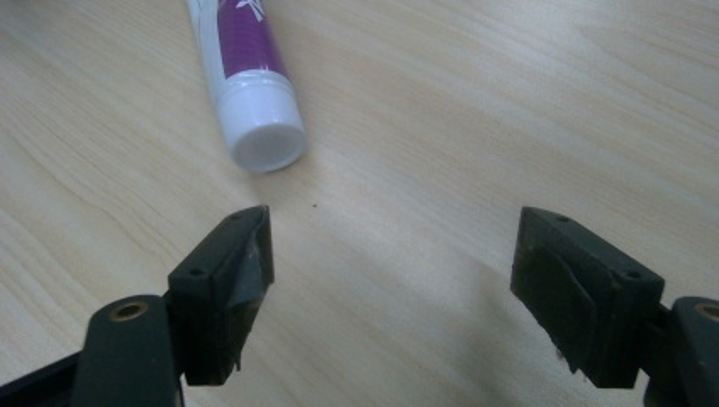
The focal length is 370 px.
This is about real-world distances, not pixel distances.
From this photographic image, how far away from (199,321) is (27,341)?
0.356 ft

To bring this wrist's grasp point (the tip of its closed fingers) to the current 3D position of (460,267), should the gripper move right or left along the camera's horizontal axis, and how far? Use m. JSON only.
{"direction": "right", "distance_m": 0.025}

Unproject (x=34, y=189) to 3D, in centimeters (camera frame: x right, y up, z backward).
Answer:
(-13.2, 0.6, -14.9)

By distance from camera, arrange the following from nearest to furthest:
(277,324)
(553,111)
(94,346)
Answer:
(94,346)
(277,324)
(553,111)

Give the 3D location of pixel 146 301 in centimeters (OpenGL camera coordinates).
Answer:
(-3.6, -1.7, -6.3)

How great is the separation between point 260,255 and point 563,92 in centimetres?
13.6

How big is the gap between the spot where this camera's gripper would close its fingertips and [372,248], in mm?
19

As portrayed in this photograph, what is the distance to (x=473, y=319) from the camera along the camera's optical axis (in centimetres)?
11.7

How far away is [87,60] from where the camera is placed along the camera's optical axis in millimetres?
176

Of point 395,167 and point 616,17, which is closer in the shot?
point 395,167

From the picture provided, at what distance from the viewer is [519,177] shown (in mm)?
135

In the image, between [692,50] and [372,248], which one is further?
[692,50]

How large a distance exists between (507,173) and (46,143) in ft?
0.628

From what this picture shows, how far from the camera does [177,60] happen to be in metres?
0.171

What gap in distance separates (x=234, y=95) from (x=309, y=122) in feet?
0.123

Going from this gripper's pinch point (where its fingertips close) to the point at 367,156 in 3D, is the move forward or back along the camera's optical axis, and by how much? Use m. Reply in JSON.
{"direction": "forward", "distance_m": 0.031}

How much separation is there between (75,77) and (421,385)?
200mm

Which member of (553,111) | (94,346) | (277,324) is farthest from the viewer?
(553,111)

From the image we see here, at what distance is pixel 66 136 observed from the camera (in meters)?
0.159

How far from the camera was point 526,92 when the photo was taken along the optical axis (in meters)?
0.150

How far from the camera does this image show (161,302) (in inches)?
2.44

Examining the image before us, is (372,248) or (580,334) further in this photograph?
(372,248)

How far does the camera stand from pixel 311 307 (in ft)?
0.401

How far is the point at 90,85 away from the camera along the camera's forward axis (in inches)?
6.65

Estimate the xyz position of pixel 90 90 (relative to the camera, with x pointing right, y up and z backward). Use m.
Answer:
(-0.123, 0.052, -0.168)

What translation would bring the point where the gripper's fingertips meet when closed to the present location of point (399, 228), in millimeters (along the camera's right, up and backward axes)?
(6, -2, -19)
